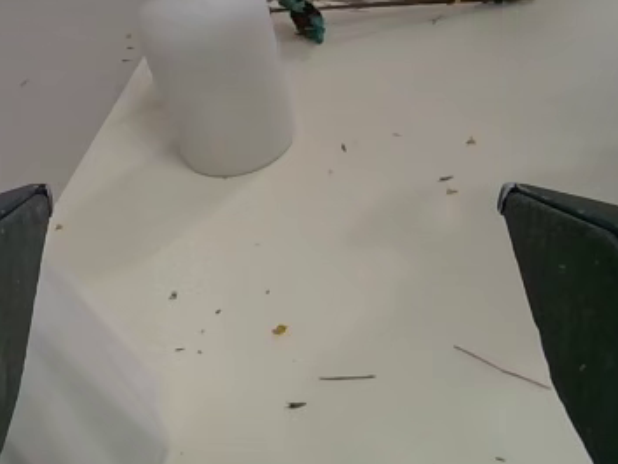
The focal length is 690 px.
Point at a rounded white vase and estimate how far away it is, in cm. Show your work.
Location: (210, 44)
Endpoints: (150, 67), (273, 33)
Size in the image = sqrt((273 - 150)^2 + (67 - 33)^2) = 128 px
Actual size ≈ 7.4 cm
Depth = focal length * actual size / size in the image = 690 * 7.4 / 128 = 39.9 cm
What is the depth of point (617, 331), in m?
0.08
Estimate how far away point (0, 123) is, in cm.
56.7
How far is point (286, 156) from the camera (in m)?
0.43
